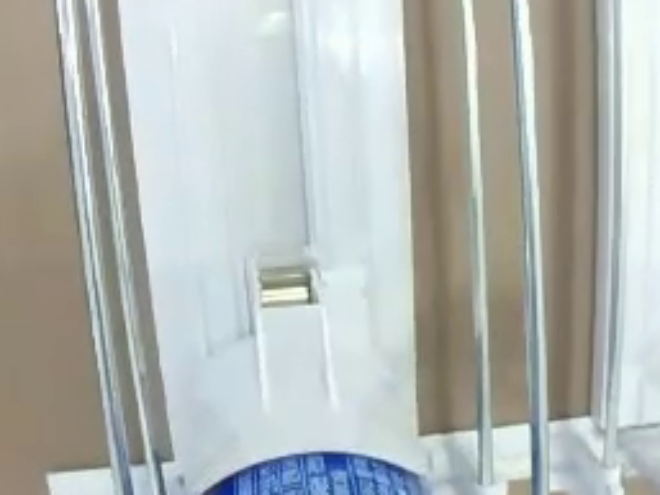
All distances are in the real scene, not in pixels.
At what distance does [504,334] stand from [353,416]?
8.0 centimetres

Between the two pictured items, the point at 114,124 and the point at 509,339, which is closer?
the point at 114,124

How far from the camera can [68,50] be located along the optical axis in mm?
210

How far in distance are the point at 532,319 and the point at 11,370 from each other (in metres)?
0.137

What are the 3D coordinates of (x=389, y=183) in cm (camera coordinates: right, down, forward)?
(1.4, -1.6, 22.2)

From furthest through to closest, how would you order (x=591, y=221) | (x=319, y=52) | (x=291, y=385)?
(x=591, y=221), (x=319, y=52), (x=291, y=385)

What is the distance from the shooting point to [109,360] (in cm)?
22.9

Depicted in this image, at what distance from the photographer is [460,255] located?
0.233 metres

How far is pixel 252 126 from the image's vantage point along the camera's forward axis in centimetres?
21.6

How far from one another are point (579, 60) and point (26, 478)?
0.182 metres

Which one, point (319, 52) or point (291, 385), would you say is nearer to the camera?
point (291, 385)

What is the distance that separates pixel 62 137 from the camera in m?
0.218

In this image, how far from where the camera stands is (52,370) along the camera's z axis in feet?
0.761

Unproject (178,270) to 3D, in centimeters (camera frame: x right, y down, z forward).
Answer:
(-3.7, 0.5, 22.2)

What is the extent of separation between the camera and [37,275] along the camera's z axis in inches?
8.87

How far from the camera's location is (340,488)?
0.498ft

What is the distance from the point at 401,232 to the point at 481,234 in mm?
21

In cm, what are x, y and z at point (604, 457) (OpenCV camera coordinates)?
(7.5, 5.6, 24.1)

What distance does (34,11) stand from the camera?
21.0 centimetres

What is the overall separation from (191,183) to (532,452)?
0.116 m

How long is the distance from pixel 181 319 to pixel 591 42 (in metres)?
0.123

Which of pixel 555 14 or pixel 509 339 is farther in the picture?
pixel 509 339

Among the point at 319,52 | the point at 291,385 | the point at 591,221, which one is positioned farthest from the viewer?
the point at 591,221
